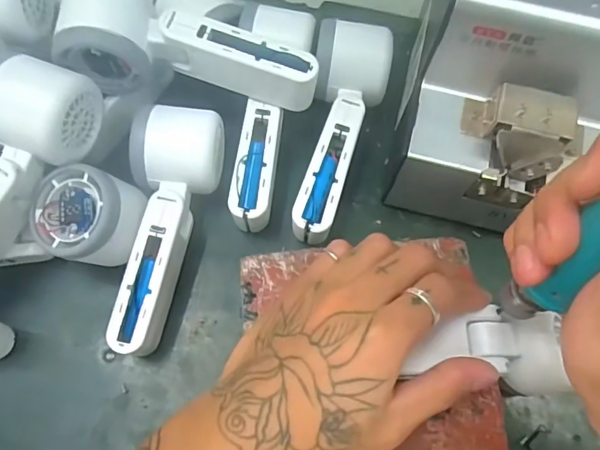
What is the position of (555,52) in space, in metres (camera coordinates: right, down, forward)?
(0.136, -0.092, 0.261)

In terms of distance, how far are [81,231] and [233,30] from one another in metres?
0.156

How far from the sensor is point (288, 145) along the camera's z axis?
377 mm

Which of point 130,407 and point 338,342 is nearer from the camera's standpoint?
point 338,342

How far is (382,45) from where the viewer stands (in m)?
0.350

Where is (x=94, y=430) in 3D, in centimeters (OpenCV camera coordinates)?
(-12.7, 12.7, 30.6)

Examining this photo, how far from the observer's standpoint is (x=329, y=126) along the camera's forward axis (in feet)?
1.117

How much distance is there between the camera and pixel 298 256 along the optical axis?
1.013ft

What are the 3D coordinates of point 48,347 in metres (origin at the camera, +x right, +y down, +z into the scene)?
(-0.165, 0.080, 0.324)

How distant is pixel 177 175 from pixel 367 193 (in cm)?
14.0

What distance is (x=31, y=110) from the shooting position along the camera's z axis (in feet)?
0.933

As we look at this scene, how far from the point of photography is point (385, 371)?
221mm

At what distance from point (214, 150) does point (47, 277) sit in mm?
138

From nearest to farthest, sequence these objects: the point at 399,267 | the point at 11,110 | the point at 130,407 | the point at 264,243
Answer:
the point at 399,267
the point at 11,110
the point at 130,407
the point at 264,243

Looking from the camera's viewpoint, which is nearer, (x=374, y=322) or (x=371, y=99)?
(x=374, y=322)

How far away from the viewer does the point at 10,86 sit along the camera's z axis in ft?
0.935

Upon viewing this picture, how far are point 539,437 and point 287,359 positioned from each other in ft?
0.632

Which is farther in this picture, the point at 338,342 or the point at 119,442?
the point at 119,442

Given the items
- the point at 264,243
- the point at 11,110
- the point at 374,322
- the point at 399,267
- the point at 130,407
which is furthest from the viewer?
the point at 264,243

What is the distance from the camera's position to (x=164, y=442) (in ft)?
0.785

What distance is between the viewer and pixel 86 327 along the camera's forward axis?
0.323 m

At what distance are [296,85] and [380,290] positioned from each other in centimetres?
15.3

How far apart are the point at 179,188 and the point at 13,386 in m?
0.165
